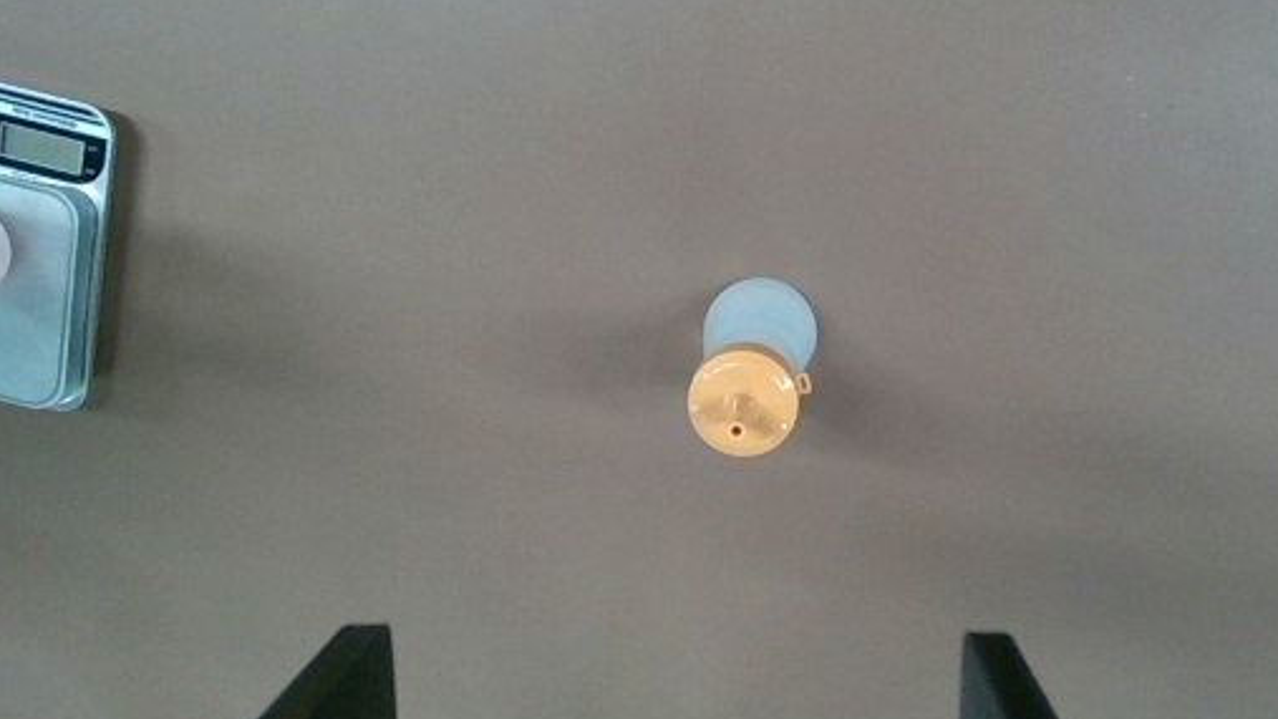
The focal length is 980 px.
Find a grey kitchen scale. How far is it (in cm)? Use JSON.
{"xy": [23, 155], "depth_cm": 60.7}
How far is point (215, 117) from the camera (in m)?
0.616
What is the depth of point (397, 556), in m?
0.665
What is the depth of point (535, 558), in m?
0.660
